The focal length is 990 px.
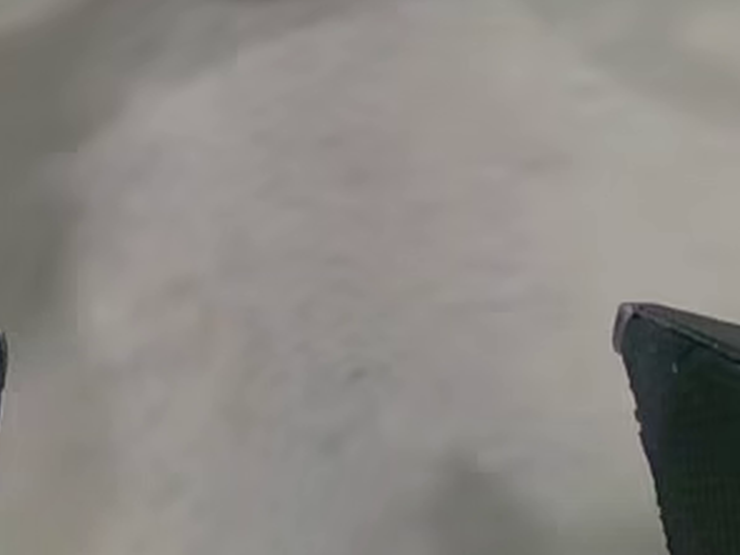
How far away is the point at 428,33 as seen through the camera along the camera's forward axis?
378 millimetres

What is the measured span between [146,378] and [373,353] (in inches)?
2.65

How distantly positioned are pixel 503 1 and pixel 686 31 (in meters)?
0.066

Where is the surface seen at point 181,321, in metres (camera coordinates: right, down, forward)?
(-0.058, 0.013, 0.301)

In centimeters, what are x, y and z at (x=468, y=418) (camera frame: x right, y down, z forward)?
(2.5, 3.8, 27.0)

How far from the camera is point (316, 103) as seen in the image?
14.14 inches

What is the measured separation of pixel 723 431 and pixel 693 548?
0.013 meters

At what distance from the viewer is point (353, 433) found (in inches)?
10.66

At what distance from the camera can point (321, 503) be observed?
258 millimetres

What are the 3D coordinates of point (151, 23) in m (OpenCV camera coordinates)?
(-0.089, -0.104, 0.394)

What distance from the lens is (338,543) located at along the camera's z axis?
0.251m

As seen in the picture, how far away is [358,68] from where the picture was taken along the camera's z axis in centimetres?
36.9

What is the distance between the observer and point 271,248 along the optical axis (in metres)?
0.318

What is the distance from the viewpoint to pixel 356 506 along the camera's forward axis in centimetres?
25.7

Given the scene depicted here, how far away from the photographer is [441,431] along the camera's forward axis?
0.882 ft
